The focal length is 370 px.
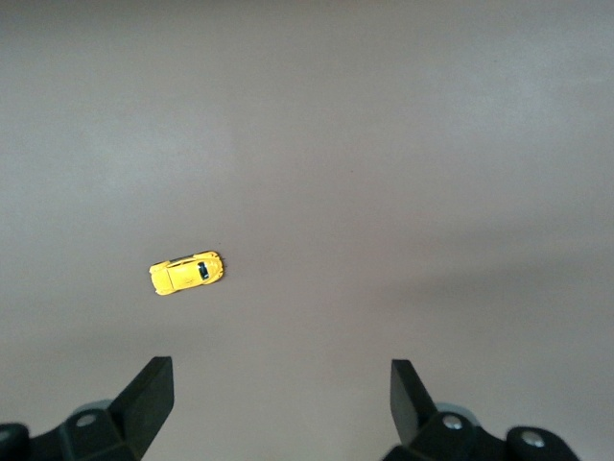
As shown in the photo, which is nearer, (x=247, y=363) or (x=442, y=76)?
(x=442, y=76)

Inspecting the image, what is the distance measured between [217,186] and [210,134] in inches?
2.92

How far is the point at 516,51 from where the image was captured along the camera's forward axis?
50.1 cm

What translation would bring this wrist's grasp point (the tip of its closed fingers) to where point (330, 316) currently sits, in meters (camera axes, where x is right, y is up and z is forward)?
(0.043, -0.069, 0.401)

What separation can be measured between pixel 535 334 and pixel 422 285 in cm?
19.0

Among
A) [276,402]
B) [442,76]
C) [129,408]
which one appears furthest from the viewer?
[276,402]

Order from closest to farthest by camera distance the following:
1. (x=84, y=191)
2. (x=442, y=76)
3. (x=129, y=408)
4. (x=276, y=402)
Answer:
(x=129, y=408), (x=442, y=76), (x=84, y=191), (x=276, y=402)

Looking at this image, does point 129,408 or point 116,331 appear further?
point 116,331

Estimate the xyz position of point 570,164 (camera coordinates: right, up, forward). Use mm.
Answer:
(369, 95, 520)

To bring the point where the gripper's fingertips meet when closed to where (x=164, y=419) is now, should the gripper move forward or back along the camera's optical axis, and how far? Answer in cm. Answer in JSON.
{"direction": "back", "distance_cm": 2.1}

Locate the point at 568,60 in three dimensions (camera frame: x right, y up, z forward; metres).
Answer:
(0.352, 0.234, 0.500)

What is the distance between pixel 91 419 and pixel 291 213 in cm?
44.6

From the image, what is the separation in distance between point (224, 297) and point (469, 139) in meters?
0.42

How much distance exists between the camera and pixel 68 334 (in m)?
0.58

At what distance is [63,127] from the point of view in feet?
1.75

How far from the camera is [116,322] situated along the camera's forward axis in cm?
57.8

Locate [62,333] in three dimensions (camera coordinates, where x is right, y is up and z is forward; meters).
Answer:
(-0.391, -0.161, 0.583)

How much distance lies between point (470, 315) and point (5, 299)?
2.361 feet

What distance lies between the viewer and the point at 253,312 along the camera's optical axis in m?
0.57

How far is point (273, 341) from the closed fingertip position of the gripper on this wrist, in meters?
0.43

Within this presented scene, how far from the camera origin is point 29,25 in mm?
514

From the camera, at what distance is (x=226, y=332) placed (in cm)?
57.5

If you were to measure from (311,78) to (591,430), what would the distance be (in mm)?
684

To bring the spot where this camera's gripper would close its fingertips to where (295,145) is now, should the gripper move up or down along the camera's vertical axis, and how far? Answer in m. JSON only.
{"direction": "up", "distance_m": 0.183}

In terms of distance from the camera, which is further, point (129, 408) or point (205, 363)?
point (205, 363)

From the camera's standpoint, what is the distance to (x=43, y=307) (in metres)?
0.58

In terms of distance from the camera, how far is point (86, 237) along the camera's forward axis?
55.8 cm
